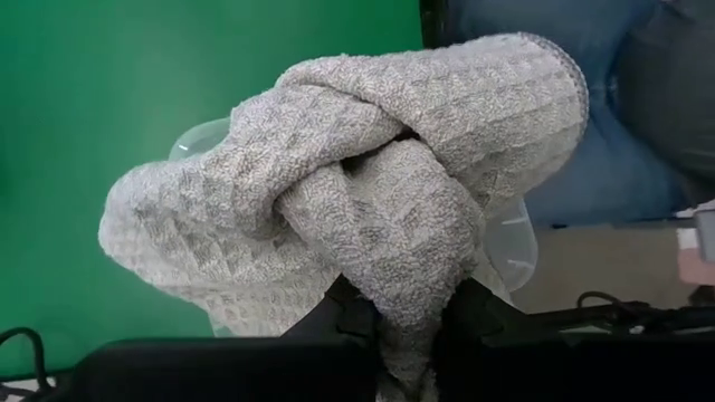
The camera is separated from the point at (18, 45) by 15.3 inches.
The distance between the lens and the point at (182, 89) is 16.2 inches.
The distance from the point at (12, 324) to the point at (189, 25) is 14.8 inches.
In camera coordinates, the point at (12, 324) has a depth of 14.9 inches.
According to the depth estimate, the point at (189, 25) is 16.3 inches from the camera.
